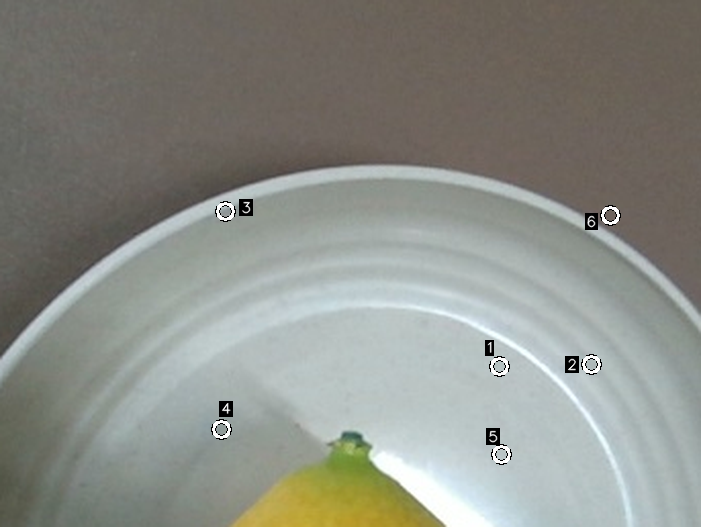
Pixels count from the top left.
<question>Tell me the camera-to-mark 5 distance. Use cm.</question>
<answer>19.1 cm.</answer>
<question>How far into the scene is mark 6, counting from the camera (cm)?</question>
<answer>21.1 cm.</answer>
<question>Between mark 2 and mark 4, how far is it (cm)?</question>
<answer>9.1 cm.</answer>
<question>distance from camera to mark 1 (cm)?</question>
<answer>19.3 cm.</answer>
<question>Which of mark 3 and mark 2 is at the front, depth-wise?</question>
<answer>Mark 3.</answer>
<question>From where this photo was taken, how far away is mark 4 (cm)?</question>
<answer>17.8 cm.</answer>
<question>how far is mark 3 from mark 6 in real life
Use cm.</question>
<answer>10.6 cm.</answer>
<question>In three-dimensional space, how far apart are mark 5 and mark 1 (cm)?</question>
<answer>2.2 cm.</answer>
